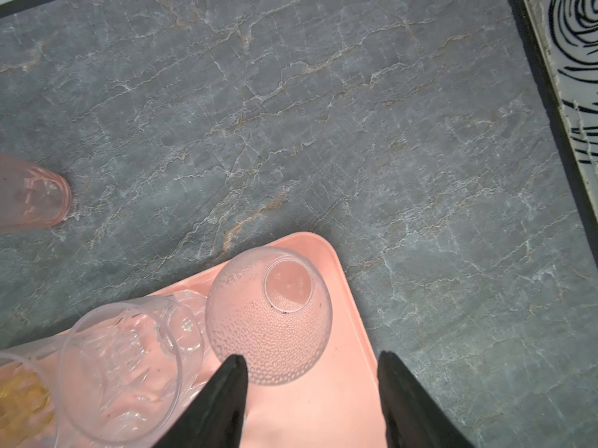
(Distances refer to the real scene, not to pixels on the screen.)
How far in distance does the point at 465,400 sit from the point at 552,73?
1.168 ft

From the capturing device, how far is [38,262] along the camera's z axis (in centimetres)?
27.8

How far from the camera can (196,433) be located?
0.061m

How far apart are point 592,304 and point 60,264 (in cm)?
53.3

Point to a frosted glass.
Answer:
(267, 314)

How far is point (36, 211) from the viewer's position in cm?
25.1

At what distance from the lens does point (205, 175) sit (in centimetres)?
26.7

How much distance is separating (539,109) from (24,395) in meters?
0.561

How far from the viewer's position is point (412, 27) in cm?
25.5

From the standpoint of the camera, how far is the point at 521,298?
0.763ft

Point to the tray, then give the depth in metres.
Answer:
(344, 341), 0.242 metres

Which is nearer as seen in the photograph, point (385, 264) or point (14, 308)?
point (385, 264)

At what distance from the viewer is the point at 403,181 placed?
0.248 meters

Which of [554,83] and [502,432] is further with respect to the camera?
[554,83]

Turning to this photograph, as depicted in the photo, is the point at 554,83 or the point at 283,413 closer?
the point at 283,413

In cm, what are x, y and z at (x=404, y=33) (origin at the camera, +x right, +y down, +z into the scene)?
(11.1, -18.7, 25.6)

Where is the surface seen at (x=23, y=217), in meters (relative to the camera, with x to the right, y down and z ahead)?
(-0.248, -0.006, 0.239)

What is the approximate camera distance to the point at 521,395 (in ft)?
0.749

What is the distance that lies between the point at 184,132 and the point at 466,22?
12.35 inches
